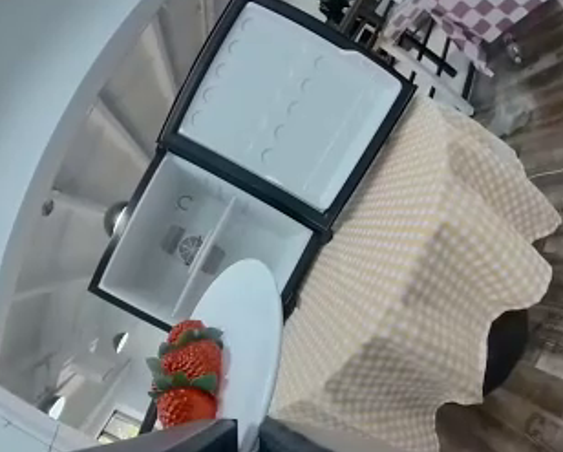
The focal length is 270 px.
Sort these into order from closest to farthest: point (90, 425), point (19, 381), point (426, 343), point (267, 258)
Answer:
point (426, 343) → point (267, 258) → point (19, 381) → point (90, 425)

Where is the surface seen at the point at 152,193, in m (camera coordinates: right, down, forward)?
(-0.326, -0.093, 0.670)

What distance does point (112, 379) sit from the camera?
3505mm

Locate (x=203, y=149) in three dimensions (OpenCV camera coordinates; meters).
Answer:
(-0.172, -0.179, 0.619)

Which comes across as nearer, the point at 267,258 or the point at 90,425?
the point at 267,258

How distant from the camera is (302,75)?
610mm

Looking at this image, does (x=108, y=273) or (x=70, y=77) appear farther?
(x=70, y=77)

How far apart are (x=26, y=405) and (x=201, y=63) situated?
196.4cm

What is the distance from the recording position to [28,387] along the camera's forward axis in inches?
106.32

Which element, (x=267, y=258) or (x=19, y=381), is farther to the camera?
(x=19, y=381)

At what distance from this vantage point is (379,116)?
607mm

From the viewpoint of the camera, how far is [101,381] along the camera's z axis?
11.227 feet

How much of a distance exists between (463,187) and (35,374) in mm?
5316

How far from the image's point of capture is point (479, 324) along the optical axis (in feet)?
1.35

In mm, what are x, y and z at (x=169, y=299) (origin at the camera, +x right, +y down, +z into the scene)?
(-352, 222, 798)

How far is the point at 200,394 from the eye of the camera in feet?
0.39

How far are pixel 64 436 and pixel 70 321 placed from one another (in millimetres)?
3234

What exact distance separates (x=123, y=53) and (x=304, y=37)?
1.62m

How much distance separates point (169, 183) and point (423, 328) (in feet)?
2.28

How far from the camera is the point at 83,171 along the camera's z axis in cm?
341.3

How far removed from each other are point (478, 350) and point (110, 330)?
182.55 inches

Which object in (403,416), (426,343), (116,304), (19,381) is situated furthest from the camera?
(19,381)

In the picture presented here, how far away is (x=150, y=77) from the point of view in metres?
4.00
